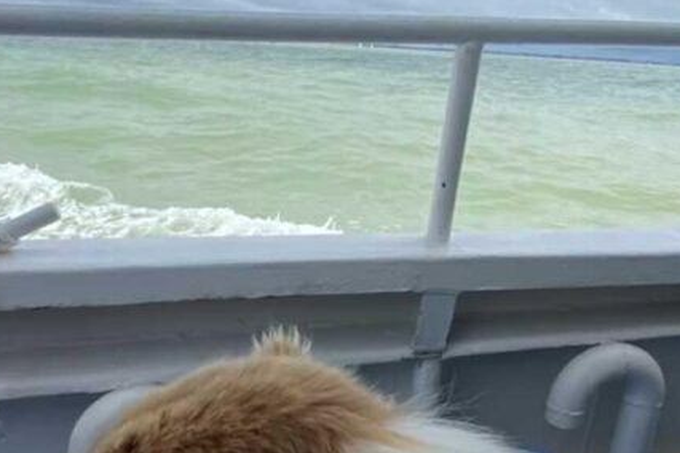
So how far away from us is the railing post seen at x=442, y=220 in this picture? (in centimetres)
About 117.1 centimetres
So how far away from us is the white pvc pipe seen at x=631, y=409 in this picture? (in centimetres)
About 127.2 centimetres
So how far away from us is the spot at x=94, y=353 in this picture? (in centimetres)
About 112.1 centimetres
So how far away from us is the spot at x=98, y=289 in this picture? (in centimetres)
About 105.6 centimetres
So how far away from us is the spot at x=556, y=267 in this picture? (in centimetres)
About 121.7 centimetres
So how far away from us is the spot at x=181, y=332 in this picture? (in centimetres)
About 114.6 centimetres
